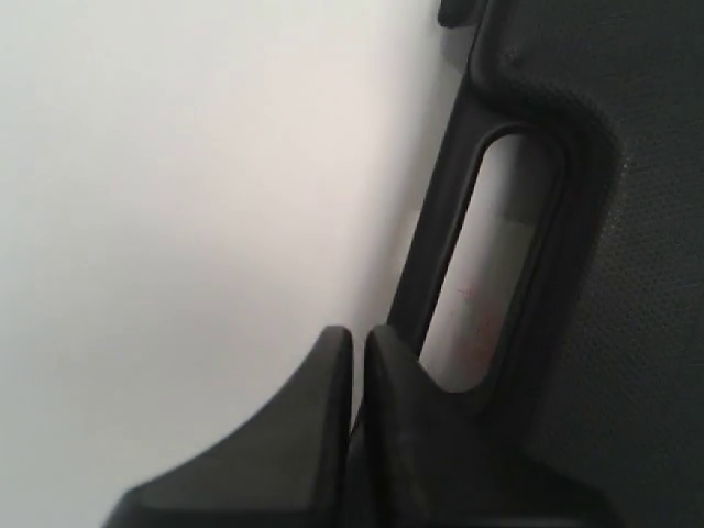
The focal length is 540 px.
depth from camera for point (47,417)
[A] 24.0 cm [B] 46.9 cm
A
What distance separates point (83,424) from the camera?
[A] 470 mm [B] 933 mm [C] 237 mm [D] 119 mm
C
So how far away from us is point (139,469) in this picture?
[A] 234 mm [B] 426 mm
A
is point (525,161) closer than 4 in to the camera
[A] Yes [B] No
B
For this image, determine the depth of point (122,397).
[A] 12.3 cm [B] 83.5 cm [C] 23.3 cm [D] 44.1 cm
C
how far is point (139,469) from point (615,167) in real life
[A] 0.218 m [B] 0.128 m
A
